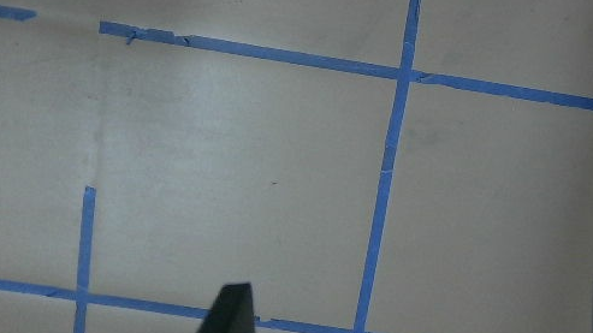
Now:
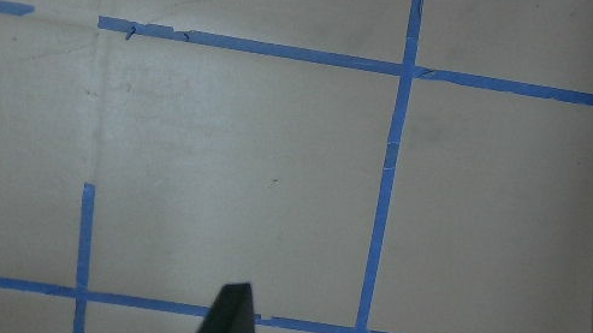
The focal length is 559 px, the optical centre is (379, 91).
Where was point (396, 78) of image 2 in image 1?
[393, 82]
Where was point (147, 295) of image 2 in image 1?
[147, 297]
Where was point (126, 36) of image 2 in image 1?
[127, 41]
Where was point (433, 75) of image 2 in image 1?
[430, 78]
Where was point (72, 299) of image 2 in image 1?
[72, 302]
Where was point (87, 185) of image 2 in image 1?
[88, 188]
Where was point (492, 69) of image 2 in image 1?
[488, 73]
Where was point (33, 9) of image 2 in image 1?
[34, 14]
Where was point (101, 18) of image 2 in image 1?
[102, 23]
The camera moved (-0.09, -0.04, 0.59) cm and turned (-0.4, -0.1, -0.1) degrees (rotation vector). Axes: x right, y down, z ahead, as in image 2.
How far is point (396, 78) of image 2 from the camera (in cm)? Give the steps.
In image 1: (393, 82)
Lens distortion: small
Corrected for the turn = (393, 82) rotated by (0.4, 0.1, 0.1) degrees = (394, 78)
Disparity in x = 394 - 396 = -2 px, too small to triangulate
Depth ≈ 45.5 cm
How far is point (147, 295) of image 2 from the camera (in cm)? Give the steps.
In image 1: (147, 297)
Lens distortion: small
Corrected for the turn = (147, 297) rotated by (0.4, 0.1, 0.1) degrees = (148, 292)
Disparity in y = 292 - 295 = -3 px, too small to triangulate
Depth ≈ 48.7 cm
